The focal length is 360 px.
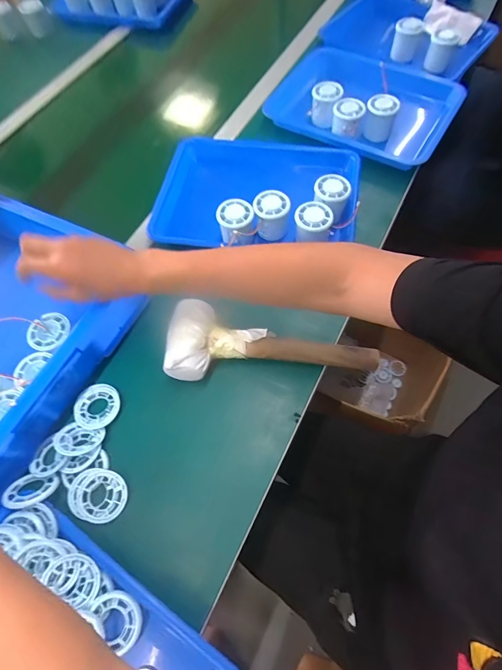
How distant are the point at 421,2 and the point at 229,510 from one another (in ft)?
4.10

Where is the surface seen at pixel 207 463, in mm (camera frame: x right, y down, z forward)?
(-55, 163, 446)

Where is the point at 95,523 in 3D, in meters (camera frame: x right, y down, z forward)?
(-0.180, 0.219, 0.410)

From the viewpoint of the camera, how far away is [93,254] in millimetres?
410

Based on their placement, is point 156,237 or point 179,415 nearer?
point 179,415

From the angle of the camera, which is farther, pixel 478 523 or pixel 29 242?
pixel 29 242

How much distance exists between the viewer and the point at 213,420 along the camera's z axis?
1.514 ft

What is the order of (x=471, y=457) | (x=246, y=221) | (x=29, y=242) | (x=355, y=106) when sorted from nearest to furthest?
(x=471, y=457)
(x=29, y=242)
(x=246, y=221)
(x=355, y=106)

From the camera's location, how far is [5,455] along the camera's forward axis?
1.439 ft

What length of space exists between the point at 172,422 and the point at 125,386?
0.09m

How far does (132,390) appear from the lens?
1.579 feet

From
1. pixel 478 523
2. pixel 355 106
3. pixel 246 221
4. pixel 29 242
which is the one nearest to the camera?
pixel 478 523

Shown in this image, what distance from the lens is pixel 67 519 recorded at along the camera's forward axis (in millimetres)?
399

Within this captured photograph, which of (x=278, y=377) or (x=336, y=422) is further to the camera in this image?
(x=336, y=422)

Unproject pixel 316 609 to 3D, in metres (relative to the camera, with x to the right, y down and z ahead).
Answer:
(0.097, 0.406, 0.511)

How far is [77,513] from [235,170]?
2.134 ft

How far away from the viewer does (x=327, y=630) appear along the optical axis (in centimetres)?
49.6

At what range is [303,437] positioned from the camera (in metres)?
0.64

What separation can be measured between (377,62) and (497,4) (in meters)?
0.77

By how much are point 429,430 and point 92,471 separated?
65.9cm

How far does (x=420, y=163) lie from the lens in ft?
2.04

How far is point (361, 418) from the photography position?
29.48 inches

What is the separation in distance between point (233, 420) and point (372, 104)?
0.62 m
